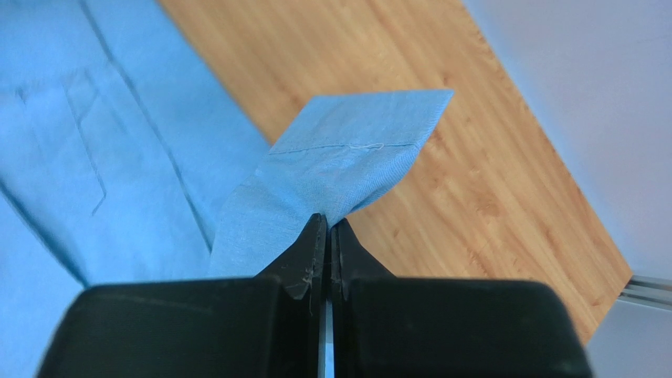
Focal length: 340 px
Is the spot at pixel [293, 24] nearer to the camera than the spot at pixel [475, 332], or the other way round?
the spot at pixel [475, 332]
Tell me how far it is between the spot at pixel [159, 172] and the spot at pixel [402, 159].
236 millimeters
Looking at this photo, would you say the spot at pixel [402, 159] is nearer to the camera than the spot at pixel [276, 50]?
yes
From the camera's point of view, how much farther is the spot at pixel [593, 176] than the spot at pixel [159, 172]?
158 millimeters
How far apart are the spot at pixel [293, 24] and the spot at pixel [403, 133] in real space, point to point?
253 millimeters
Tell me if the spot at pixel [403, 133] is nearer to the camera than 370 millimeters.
yes
